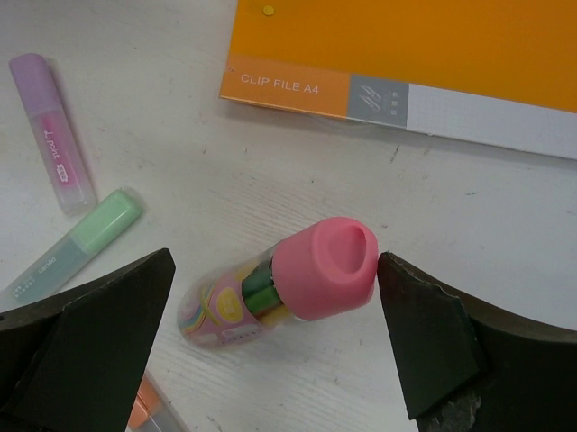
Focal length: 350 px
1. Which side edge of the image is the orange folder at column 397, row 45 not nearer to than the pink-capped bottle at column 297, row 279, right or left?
left
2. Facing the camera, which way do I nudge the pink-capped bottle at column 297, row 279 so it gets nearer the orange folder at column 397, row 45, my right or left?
left
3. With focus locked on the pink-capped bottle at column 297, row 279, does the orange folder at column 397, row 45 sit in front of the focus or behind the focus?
behind the focus
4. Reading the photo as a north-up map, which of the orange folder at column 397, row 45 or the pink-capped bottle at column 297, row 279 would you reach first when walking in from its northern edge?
the orange folder
